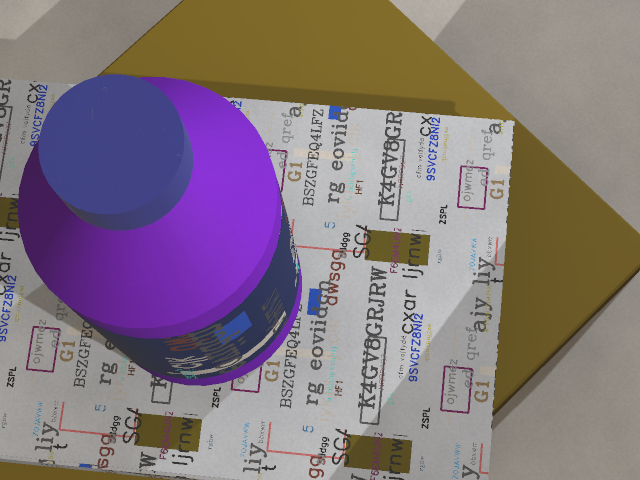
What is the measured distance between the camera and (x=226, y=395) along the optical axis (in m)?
0.394

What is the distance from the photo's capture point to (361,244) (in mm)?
403

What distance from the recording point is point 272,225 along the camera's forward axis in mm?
307

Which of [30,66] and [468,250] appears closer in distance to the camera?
[468,250]

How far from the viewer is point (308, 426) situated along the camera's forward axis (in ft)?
1.281

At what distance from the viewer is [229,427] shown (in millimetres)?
391

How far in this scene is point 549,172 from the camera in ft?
1.391

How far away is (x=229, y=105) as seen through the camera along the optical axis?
31.4 cm

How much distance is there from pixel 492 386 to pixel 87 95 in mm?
170

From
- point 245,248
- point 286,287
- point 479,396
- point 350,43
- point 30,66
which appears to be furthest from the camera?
point 30,66

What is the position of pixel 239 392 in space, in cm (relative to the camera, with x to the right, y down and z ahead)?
(-2.4, 4.5, 39.4)

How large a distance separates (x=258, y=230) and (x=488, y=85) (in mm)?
189

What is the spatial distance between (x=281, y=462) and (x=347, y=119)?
0.353 ft

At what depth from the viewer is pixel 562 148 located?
46.2 centimetres

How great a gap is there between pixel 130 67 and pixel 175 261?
0.538ft

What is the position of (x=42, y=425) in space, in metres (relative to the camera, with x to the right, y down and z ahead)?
(-0.082, 0.055, 0.394)

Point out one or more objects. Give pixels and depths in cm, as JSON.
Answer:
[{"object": "bottle", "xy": [162, 226], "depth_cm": 28.4}]

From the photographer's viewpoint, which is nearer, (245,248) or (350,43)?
(245,248)
